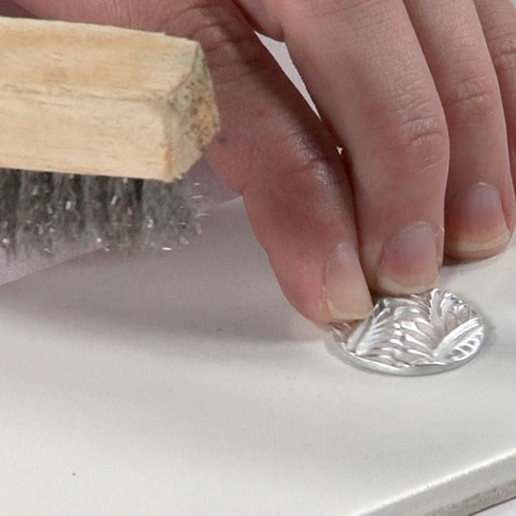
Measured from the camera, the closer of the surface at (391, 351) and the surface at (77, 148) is the surface at (77, 148).
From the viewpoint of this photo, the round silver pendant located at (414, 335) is 23.8cm away.
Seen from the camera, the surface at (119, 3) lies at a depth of 26.0cm.
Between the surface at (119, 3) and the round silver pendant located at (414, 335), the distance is 7.6cm.
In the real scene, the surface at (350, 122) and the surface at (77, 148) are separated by 5.1cm, point to point.
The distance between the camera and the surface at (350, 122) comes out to 23.7cm.
